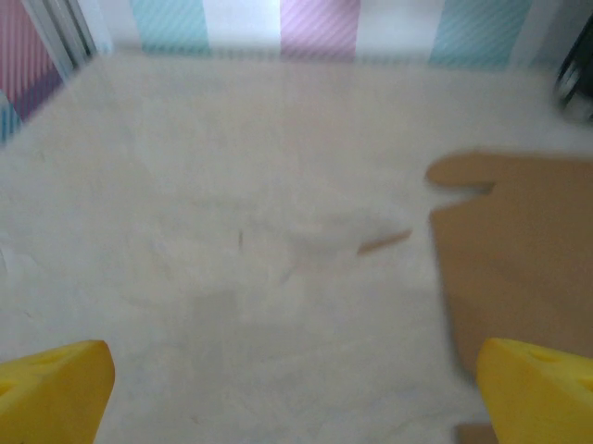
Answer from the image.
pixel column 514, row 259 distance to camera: 0.226 m
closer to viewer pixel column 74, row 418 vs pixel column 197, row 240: pixel column 74, row 418
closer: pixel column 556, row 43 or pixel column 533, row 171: pixel column 533, row 171
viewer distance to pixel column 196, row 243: 0.238 m
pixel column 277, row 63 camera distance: 0.400 m
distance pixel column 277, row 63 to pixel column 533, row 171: 0.273 m
